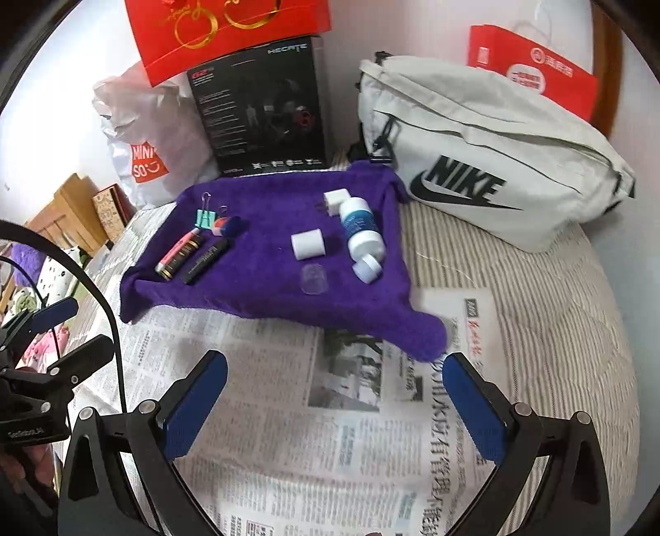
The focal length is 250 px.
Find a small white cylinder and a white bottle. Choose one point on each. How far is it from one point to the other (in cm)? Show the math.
Small white cylinder: at (308, 244), depth ≈ 26.4 cm
White bottle: at (365, 240), depth ≈ 24.5 cm
Gap in the image plane ≈ 5.8 cm
Depth gap = 26.4 - 24.5 = 1.9 cm
Distance = √(gap in the image plane² + depth gap²) = √(5.8² + 1.9²) = 6.1 cm
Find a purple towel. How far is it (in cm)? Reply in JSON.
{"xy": [255, 281], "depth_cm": 27.2}
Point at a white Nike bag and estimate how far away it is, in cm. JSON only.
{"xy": [479, 147], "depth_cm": 22.1}
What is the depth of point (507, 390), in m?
0.175
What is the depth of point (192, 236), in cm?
32.0
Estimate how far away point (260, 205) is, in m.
0.352
